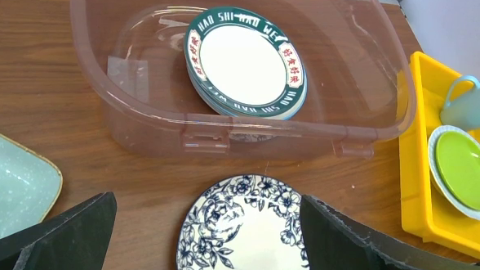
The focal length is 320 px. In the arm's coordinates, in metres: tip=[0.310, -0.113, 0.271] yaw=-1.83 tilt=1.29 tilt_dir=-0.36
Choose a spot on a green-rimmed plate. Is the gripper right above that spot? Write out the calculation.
Green-rimmed plate: at (243, 60)
Where the gripper would land: (143, 259)
Error right in the picture ≈ 0.122 m
Error up in the picture ≈ 0.297 m
Picture right, in the arm's axes = (cos(yaw), sin(yaw)) = (cos(-1.83), sin(-1.83)) = (-0.256, -0.967)
Picture up, in the arm's axes = (-sin(yaw), cos(yaw)) = (0.967, -0.256)
Move = error right * picture right + error up * picture up = 0.122 * (-0.256, -0.967) + 0.297 * (0.967, -0.256) = (0.256, -0.194) m
Target = tip + move = (0.310, -0.113) + (0.256, -0.194) = (0.566, -0.307) m
Distance to move = sqrt(0.256^2 + (-0.194)^2) = 0.321 m
Lined up (within 0.02 m)? 0.321 >= 0.02, so no
